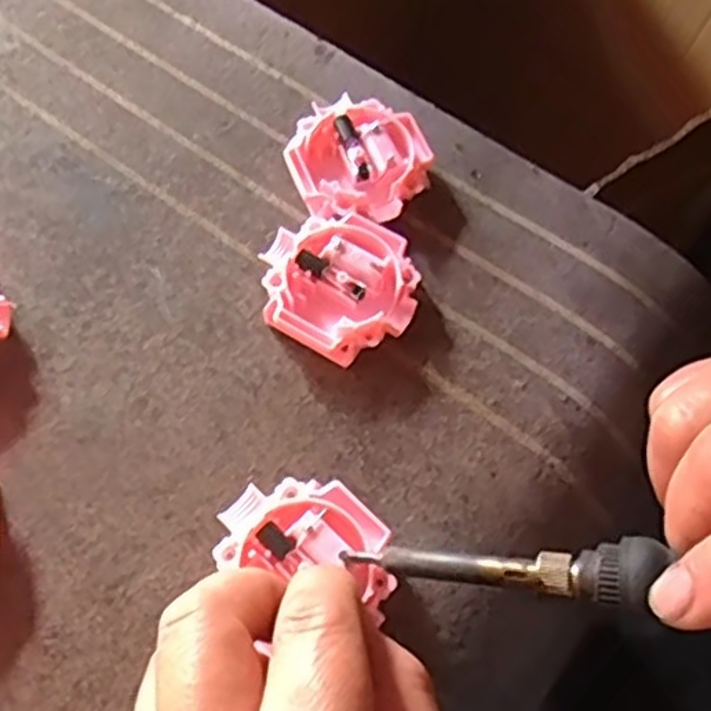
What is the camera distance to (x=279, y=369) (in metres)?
0.283

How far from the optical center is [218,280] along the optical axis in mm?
296

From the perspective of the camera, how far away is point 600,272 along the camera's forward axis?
308 millimetres

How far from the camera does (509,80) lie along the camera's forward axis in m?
0.851

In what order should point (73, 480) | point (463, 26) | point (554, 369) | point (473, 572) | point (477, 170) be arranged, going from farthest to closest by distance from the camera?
1. point (463, 26)
2. point (477, 170)
3. point (554, 369)
4. point (73, 480)
5. point (473, 572)

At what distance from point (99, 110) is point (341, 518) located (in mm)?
194

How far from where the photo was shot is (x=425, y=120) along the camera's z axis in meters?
0.337

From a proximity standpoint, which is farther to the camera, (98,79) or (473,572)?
(98,79)

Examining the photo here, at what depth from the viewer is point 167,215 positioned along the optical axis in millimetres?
306

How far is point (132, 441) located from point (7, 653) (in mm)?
73

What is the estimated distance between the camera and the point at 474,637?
25.8 centimetres

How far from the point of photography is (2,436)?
265 millimetres

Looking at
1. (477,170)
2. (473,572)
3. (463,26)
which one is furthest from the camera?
(463,26)

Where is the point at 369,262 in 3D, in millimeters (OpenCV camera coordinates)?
(5, -33, 286)

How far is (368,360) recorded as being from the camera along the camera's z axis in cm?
28.6

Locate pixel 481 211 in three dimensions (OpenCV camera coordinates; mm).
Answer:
(48, -55, 316)

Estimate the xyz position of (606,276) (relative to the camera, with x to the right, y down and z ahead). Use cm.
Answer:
(9.3, -2.9, 30.7)

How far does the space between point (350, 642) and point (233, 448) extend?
0.096m

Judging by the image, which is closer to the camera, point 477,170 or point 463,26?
point 477,170

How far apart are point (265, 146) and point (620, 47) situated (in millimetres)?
549

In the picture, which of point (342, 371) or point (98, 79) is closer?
point (342, 371)

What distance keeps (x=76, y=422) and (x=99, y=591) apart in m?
0.057

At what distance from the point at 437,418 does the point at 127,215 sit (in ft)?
0.454
